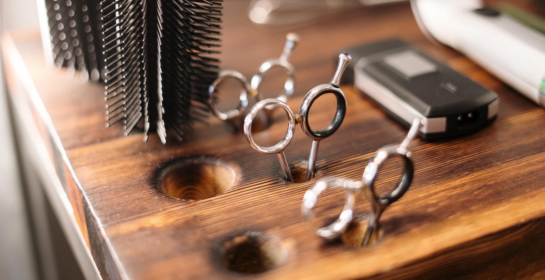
[request] The drilled hole in wood at x=196, y=178 — depth?
A. 1.608 m
B. 3.227 m
C. 0.399 m
D. 0.801 m
[reply] C
[request] Please determine how far apart the drilled hole in wood at x=196, y=178 and the scissors at x=302, y=120 are.
A. 0.070 m
B. 0.032 m
[reply] A
[request] How far away from the viewer does the scissor handle ring at x=346, y=209 sit?
A. 0.034 m
B. 0.159 m
C. 0.344 m
D. 0.074 m
[reply] C
[request] the depth at the point at x=493, y=165?
A. 0.384 m
B. 0.725 m
C. 0.107 m
D. 0.203 m
[reply] A
